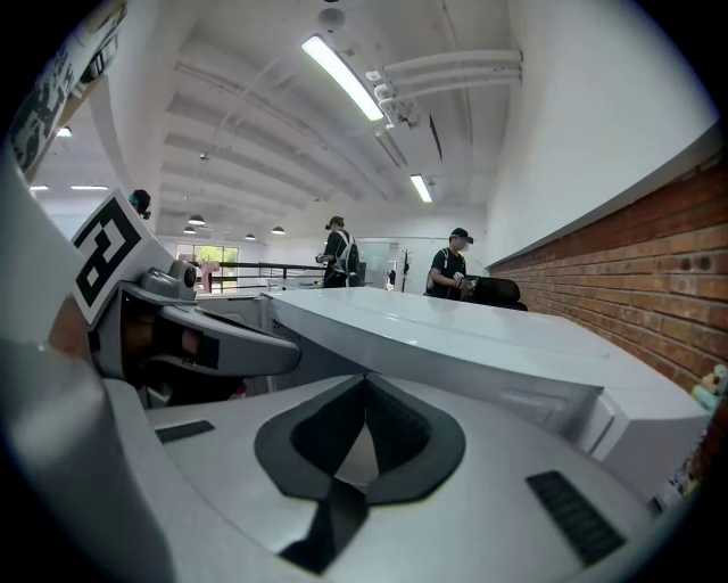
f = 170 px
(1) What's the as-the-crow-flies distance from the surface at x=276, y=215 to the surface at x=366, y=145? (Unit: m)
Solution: In the real scene, the surface at x=276, y=215 and the surface at x=366, y=145 are separated by 3.94 meters, point to point.
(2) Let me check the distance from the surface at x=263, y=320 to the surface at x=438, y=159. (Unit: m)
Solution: Straight-line distance, the surface at x=263, y=320 to the surface at x=438, y=159: 3.10 meters.
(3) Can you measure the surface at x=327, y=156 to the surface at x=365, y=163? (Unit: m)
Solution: A string stretched from the surface at x=327, y=156 to the surface at x=365, y=163 would measure 0.87 meters.
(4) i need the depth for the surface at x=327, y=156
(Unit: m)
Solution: In camera coordinates, the surface at x=327, y=156 has a depth of 3.15 meters.
